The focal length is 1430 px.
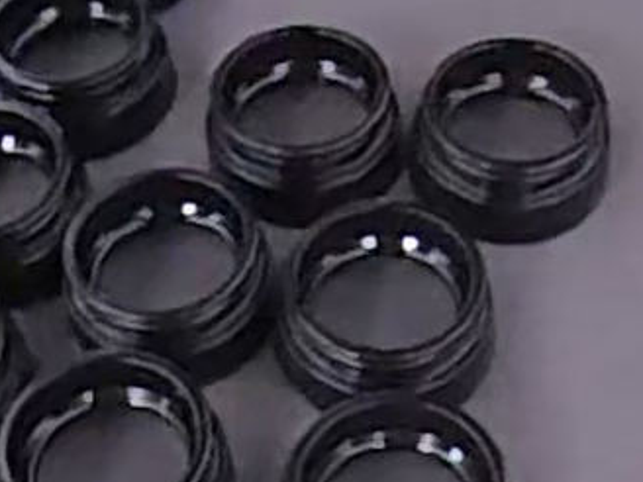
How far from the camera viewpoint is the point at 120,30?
0.513 metres

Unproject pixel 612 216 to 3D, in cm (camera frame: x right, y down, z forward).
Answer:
(9.9, -0.8, 48.6)

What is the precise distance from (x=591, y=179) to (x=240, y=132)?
0.121 meters

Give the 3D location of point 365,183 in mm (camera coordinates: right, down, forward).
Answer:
(15, -20, 490)

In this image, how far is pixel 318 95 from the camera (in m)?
0.503

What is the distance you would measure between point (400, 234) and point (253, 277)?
0.048 meters

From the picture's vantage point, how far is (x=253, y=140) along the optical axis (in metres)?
0.497

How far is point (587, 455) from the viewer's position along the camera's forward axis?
1.407 ft

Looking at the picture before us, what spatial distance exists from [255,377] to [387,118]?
103 millimetres

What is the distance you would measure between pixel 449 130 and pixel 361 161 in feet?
0.107

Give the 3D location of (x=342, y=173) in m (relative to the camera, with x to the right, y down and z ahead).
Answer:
(0.007, -0.023, 0.491)

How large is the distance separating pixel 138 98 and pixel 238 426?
0.131 meters

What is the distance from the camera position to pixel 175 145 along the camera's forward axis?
0.511 meters

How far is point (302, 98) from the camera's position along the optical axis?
50.3 centimetres

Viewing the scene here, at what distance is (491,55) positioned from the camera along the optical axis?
481 millimetres

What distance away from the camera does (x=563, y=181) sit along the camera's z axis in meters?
0.483

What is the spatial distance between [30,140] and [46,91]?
0.124ft

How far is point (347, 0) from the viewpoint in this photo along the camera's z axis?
55.8 centimetres
